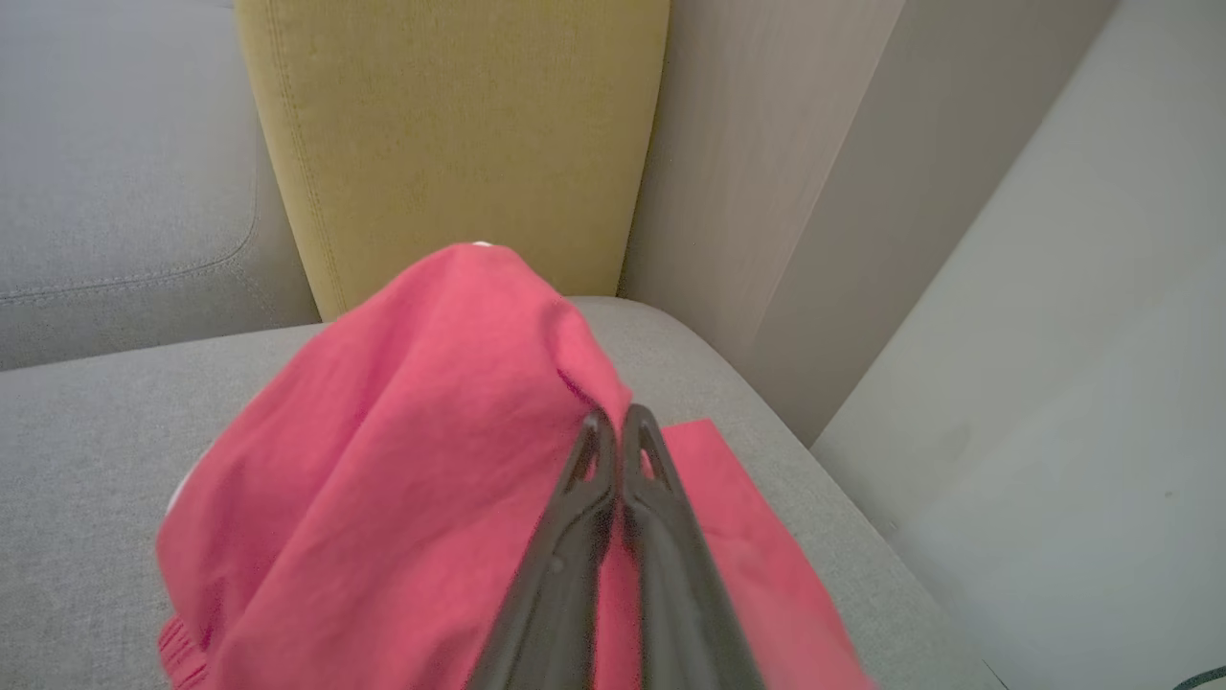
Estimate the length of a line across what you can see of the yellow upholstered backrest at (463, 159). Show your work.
True span ~ 28.8 cm
Edge pixels: (272, 159), (644, 159)
Span in the image = 644 - 272 = 372 px
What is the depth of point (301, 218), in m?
0.366
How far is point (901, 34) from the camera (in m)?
0.260
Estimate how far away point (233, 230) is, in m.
0.422
